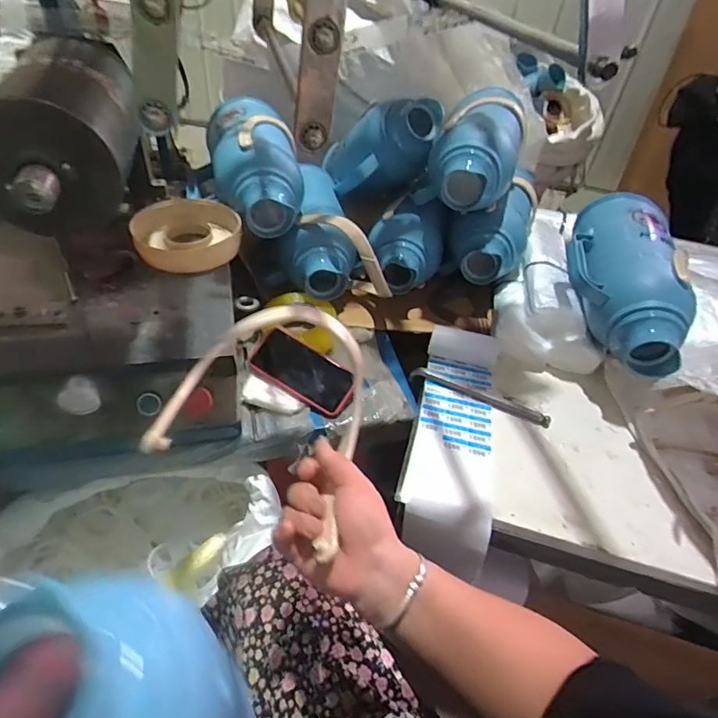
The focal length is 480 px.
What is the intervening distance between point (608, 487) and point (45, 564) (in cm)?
77.6

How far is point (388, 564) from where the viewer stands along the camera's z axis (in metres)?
0.37

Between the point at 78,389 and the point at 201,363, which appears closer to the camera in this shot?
the point at 201,363

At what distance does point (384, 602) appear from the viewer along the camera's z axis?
1.189ft

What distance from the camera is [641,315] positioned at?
2.270 ft

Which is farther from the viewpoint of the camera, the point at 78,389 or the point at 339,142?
the point at 339,142

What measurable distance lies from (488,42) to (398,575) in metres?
1.51

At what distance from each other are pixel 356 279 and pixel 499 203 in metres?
0.30

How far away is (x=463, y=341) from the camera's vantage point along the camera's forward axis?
804 millimetres

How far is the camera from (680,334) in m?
0.68

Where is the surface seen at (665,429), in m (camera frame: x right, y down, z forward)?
(0.429, 0.099, 0.676)

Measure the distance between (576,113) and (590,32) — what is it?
6.288 ft

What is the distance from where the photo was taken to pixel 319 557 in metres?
0.36

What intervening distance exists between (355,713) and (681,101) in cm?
175.8

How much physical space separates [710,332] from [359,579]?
0.79m

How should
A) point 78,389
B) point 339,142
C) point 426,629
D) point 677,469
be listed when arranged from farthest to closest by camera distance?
point 339,142, point 677,469, point 78,389, point 426,629

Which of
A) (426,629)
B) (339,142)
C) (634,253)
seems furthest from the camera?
(339,142)

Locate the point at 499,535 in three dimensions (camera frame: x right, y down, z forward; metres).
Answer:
(0.183, 0.228, 0.624)

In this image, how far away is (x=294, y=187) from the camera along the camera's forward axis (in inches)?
31.31

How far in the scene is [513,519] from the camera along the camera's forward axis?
24.10 inches

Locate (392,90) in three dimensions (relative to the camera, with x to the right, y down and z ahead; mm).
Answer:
(72, -578, 1033)

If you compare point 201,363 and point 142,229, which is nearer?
point 201,363

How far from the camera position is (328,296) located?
85.8cm
